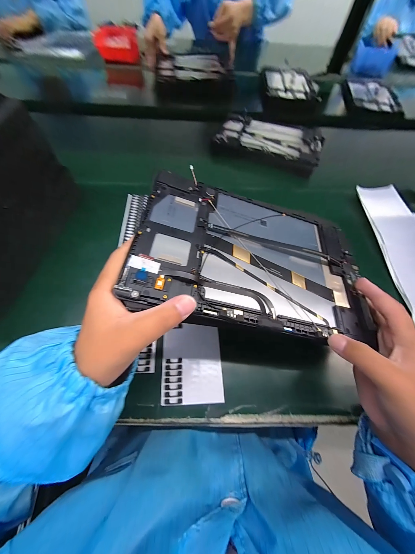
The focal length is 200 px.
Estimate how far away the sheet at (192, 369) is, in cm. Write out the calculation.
Edge pixels: (192, 324), (192, 405)
Real size ≈ 9.9 cm
Size in the image = 405 - 324 = 81 px
Depth = focal length × real size / size in the image = 200 × 9.9 / 81 = 24.4 cm
